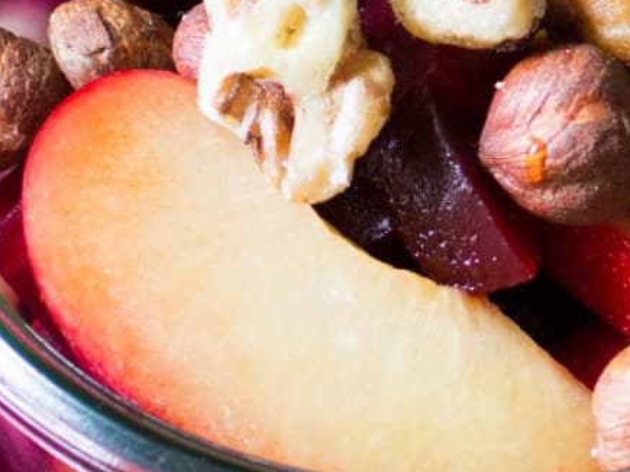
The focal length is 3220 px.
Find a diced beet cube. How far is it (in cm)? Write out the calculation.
Location: (449, 197)
Edge pixels: (393, 107), (503, 288)
Apparent size = √((503 − 393)² + (288 − 107)²) = 212 px
True size ≈ 1.7 cm
Depth = focal length × true size / apparent size = 3220 × 1.7 / 212 = 25.8 cm
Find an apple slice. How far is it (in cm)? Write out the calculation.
Location: (273, 310)
Edge pixels: (28, 165), (584, 471)
Apparent size = √((584 − 28)² + (471 − 165)²) = 635 px
True size ≈ 5.1 cm
Depth = focal length × true size / apparent size = 3220 × 5.1 / 635 = 25.9 cm
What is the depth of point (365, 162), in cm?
26.0
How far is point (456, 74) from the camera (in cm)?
26.1
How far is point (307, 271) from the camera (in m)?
0.26
